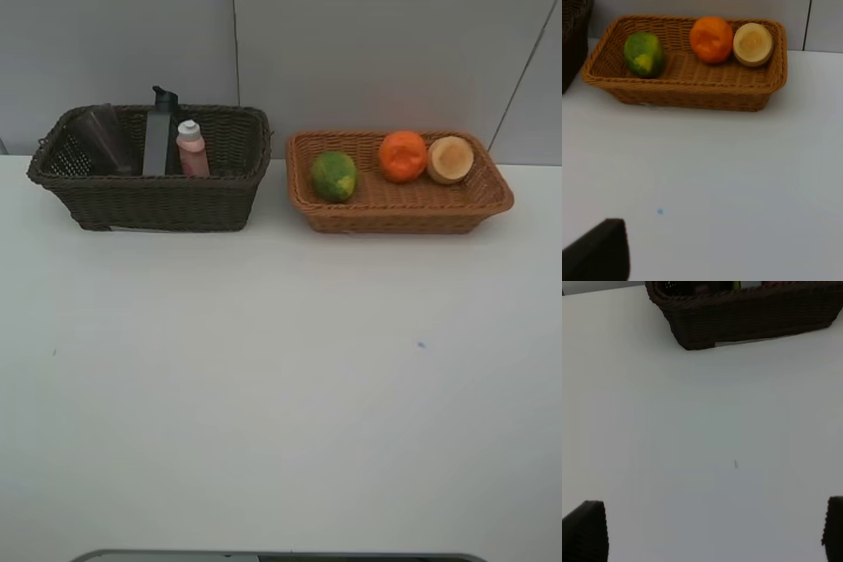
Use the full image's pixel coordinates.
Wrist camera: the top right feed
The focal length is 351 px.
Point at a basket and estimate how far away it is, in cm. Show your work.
Position in the image: (686, 91)
Endpoints: (586, 58), (787, 66)
Span in the image = √((787 − 586)² + (66 − 58)²) = 201 px
Physical span ≈ 29.4 cm
Depth = focal length × physical span ÷ span in the image = 351 × 29.4 ÷ 201 = 51.3 cm
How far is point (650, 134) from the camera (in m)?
0.510
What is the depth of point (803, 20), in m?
0.607
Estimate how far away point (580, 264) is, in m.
0.090
